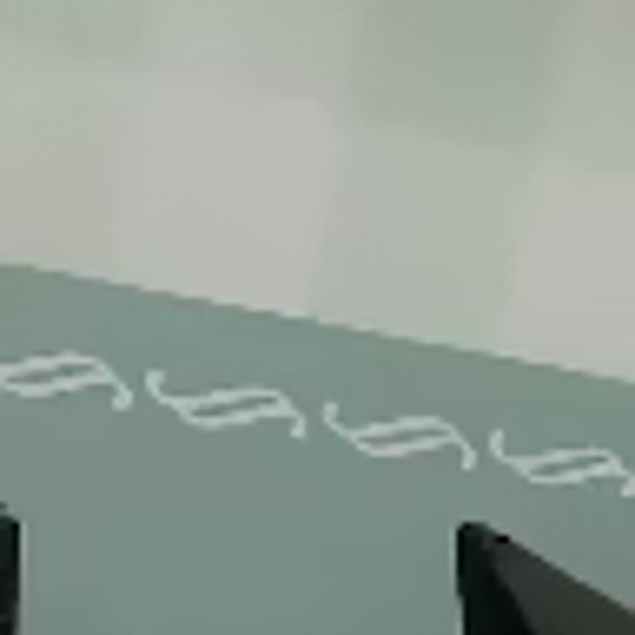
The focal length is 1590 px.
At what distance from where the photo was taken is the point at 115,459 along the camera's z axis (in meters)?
0.30

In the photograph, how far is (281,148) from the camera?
0.30 m

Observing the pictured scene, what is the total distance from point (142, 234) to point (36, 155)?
0.02 metres

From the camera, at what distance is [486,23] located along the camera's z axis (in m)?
0.31

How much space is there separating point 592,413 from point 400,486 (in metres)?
0.04

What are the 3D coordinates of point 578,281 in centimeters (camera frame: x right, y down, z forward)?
(5.2, -0.7, 32.0)

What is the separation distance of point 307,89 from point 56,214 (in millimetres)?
54

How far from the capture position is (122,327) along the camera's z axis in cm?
29.8

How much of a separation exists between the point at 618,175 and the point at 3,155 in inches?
4.78

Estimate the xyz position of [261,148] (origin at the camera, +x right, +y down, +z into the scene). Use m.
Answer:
(-0.011, -0.032, 0.303)

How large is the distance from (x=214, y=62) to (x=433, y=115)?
4.4 cm

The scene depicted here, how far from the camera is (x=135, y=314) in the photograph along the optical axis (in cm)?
29.9

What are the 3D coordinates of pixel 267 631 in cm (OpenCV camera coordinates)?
(-1.0, 6.1, 30.7)

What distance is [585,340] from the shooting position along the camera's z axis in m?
0.32

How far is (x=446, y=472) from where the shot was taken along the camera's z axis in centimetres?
31.5

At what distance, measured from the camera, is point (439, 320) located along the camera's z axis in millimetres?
313

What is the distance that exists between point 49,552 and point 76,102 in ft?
0.28

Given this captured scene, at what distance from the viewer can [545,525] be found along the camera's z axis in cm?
32.0
